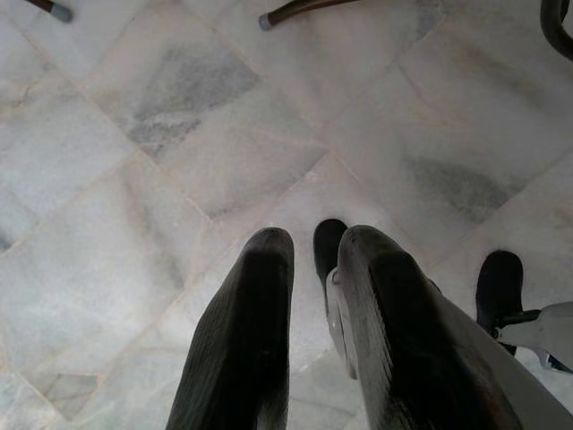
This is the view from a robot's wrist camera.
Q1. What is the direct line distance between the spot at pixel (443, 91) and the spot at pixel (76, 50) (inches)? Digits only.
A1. 27.2

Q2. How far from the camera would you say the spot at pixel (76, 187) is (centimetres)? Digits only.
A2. 68.4

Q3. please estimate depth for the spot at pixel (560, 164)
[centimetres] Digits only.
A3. 64.6

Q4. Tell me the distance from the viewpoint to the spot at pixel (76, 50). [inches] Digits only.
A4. 27.0

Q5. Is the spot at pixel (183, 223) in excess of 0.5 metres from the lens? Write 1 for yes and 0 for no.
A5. 1

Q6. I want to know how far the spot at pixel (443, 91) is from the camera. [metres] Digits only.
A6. 0.660

